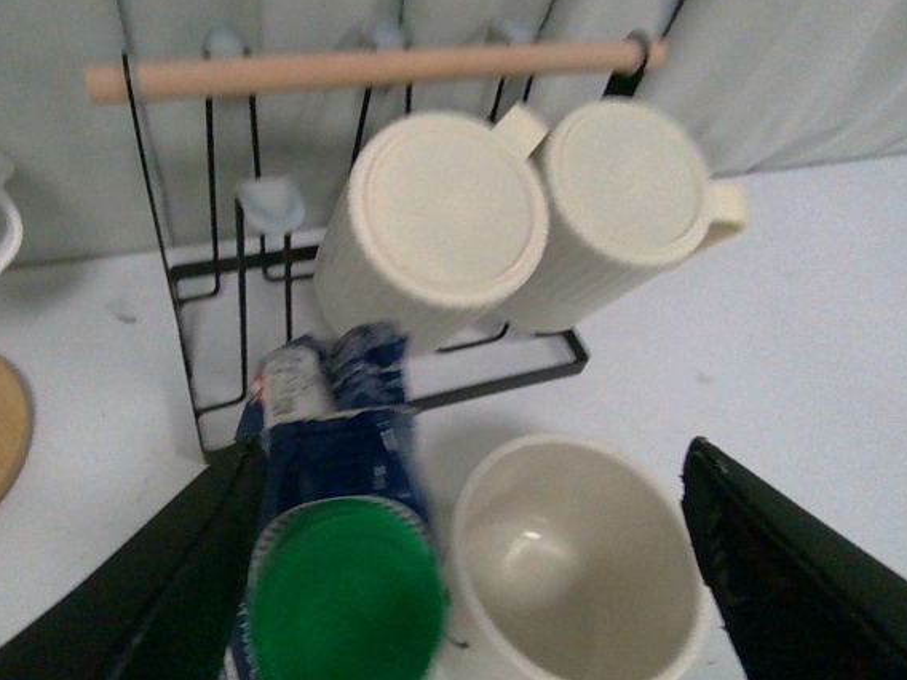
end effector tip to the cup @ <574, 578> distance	24 cm
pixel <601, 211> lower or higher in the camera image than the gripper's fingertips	higher
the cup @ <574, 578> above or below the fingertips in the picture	below
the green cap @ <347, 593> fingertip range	3 cm
